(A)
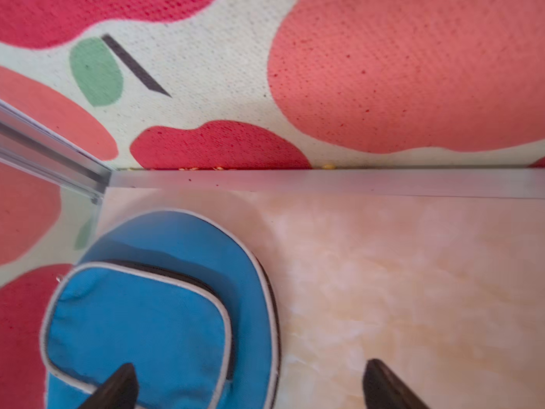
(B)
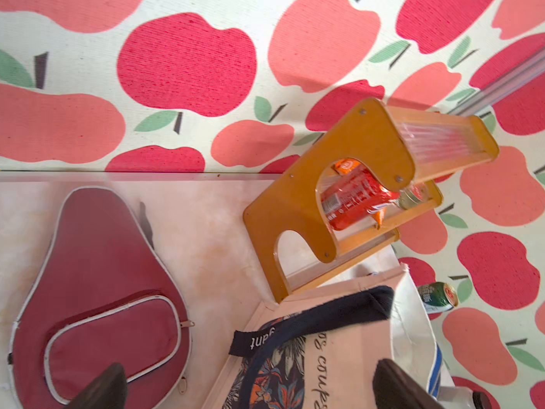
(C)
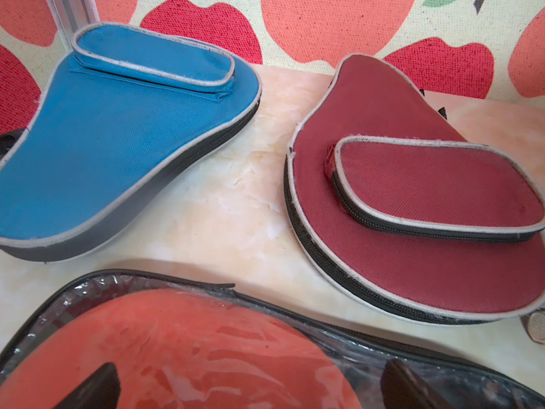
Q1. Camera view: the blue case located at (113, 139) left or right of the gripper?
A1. Left.

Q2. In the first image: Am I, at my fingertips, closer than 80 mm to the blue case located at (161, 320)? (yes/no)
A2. No.

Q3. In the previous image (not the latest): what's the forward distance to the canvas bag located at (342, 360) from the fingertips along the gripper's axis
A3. 112 mm.

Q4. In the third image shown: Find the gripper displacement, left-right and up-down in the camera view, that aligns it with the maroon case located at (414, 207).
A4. Right: 106 mm, then up: 25 mm.

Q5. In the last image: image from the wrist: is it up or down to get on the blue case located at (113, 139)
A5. Up.

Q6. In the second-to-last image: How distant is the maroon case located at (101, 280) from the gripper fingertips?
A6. 299 mm.

